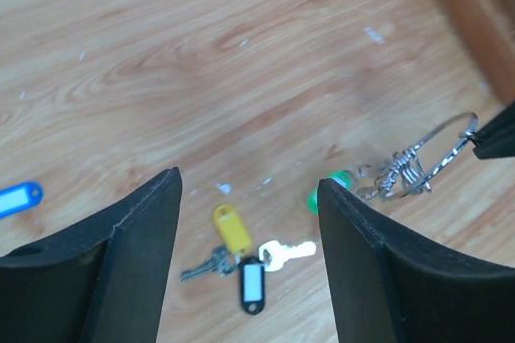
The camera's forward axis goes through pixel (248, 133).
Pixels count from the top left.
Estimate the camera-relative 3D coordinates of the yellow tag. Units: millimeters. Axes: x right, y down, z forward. (-10, 94, 347)
